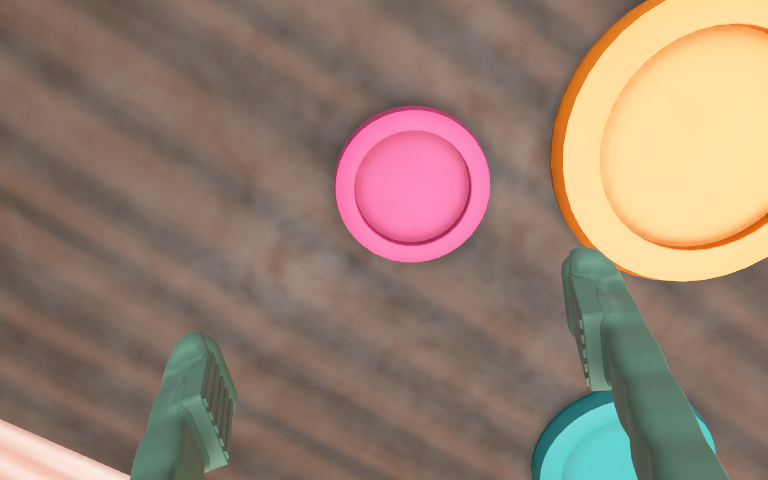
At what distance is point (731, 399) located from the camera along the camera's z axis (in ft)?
1.152

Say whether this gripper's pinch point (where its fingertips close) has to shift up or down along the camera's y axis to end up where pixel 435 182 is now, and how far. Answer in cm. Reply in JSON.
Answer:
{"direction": "up", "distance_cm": 6.7}

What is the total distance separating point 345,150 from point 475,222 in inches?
3.52

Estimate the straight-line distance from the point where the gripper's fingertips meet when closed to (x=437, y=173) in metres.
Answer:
0.140

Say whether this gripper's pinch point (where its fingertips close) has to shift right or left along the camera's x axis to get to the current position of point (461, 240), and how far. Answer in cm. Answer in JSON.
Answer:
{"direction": "right", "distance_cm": 4.5}

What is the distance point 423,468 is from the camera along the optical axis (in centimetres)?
36.7

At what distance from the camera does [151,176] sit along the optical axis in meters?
0.295

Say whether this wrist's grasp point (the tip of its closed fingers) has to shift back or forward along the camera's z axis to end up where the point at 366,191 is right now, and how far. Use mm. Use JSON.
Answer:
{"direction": "forward", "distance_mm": 119}

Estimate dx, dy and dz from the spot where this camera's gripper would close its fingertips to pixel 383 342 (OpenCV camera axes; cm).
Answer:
(-0.3, 3.9, 15.9)

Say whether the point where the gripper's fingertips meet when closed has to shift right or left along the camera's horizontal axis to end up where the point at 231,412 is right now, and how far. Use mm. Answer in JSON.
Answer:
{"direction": "left", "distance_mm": 55}

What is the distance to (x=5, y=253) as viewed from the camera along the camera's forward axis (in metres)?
0.309

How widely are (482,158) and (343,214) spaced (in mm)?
89

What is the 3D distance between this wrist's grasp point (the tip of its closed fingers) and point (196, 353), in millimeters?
67

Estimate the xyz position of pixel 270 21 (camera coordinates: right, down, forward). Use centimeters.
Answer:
(-6.3, -12.2, 26.9)

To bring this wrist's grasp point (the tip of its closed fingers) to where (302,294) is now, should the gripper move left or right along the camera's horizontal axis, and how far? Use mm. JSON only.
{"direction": "left", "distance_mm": 57}

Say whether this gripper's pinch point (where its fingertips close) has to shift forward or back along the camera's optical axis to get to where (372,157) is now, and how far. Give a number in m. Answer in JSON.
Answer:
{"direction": "forward", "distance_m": 0.113}

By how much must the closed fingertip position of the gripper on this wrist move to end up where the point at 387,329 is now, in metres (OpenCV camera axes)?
(-0.001, 0.029, 0.156)

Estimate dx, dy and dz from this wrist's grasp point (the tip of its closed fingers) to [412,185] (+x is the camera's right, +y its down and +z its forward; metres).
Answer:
(0.014, -0.065, 0.118)

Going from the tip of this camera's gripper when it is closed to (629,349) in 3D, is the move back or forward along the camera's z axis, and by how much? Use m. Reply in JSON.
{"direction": "back", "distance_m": 0.060}

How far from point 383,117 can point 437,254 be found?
8.9 centimetres
